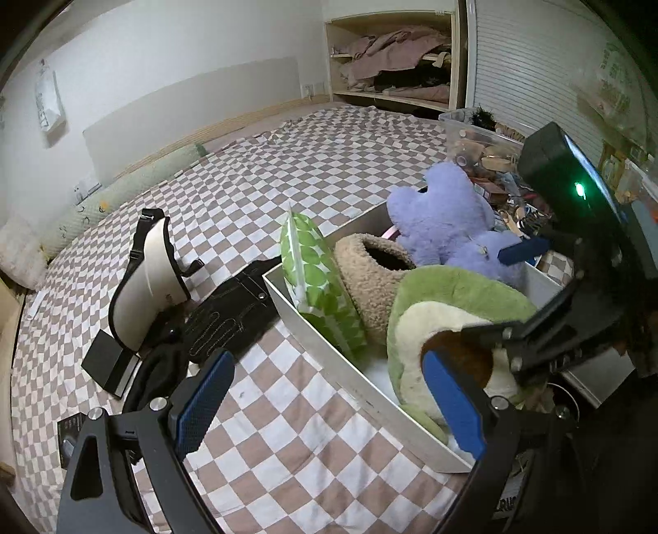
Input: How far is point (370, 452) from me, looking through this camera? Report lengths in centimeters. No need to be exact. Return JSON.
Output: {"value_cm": 24}
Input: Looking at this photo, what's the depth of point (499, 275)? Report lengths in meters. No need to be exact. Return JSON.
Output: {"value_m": 0.23}
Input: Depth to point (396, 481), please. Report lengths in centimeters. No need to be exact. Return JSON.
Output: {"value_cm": 21}
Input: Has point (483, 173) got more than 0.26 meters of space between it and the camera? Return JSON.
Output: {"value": true}
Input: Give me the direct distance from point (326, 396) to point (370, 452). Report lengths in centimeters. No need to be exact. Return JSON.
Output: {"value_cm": 9}
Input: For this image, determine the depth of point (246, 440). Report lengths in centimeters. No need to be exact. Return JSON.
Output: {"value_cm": 26}
